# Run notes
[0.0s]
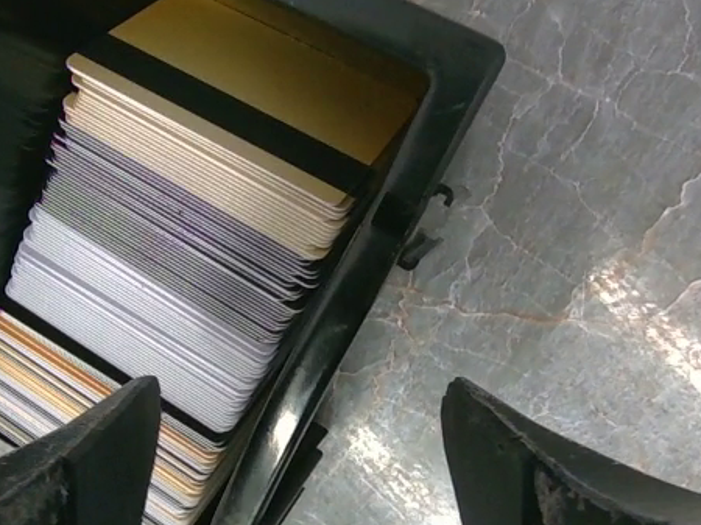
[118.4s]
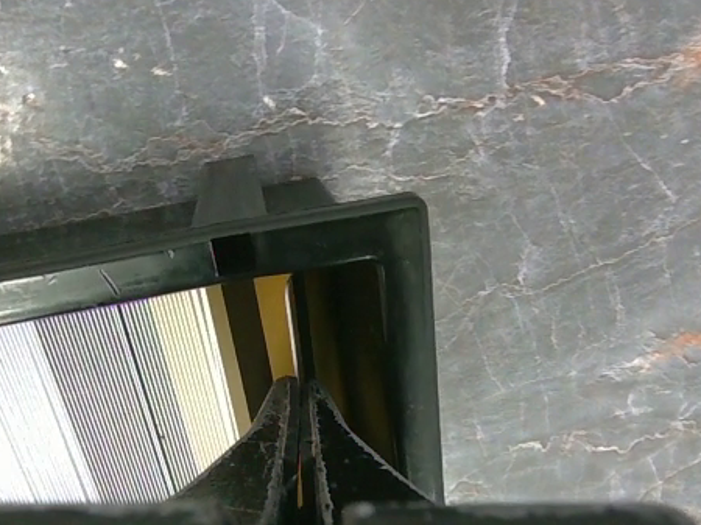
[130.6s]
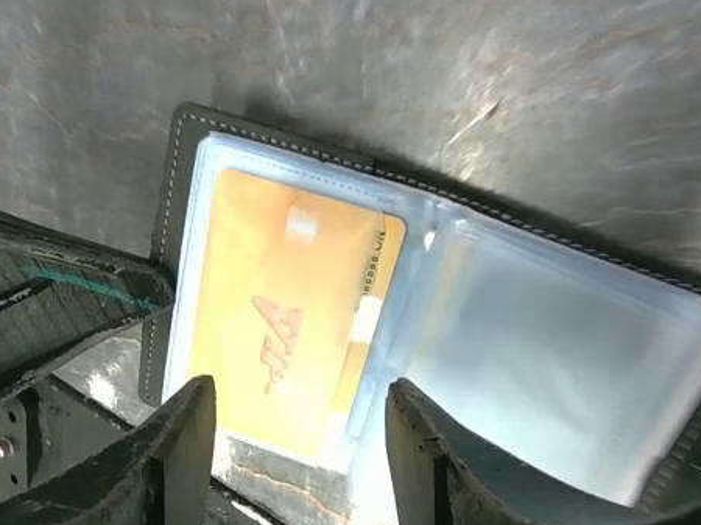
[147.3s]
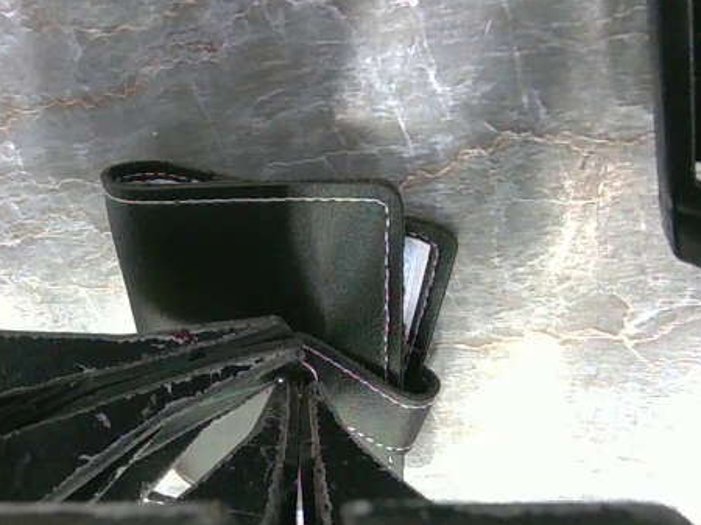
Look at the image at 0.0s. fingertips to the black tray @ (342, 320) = 2.6 cm
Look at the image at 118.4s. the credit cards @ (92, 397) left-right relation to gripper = left
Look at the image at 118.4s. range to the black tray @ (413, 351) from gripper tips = 3.9 cm
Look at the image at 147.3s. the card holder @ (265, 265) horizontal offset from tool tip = 0.7 cm to the left
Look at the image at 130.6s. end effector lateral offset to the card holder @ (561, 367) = 6.9 cm to the right
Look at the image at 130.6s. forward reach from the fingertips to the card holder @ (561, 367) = 1.0 cm
